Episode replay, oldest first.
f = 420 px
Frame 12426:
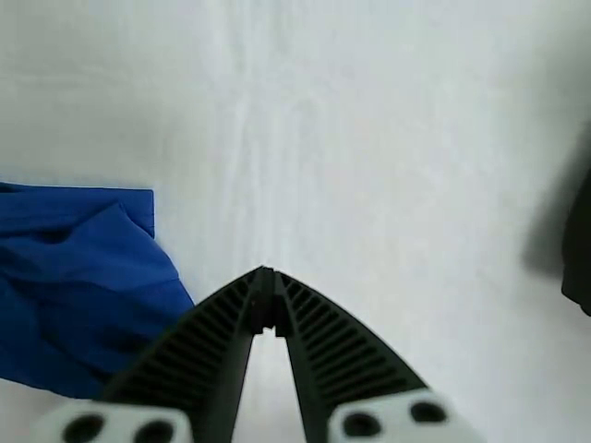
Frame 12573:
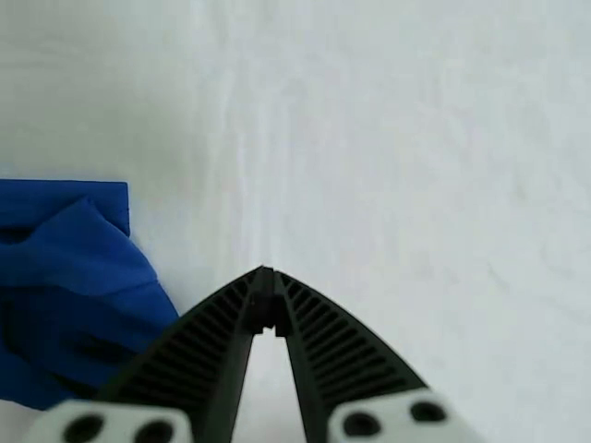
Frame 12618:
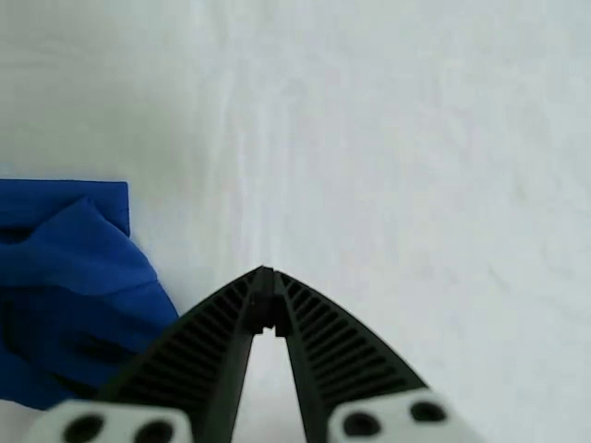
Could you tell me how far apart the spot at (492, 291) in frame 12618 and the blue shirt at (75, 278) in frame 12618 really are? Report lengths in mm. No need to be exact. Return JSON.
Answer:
{"estimate_mm": 174}
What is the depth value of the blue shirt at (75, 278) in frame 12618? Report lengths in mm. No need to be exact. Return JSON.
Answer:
{"estimate_mm": 167}
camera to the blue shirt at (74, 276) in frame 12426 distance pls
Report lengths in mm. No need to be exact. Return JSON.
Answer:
{"estimate_mm": 189}
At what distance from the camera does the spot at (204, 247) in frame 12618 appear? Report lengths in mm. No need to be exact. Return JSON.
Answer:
{"estimate_mm": 186}
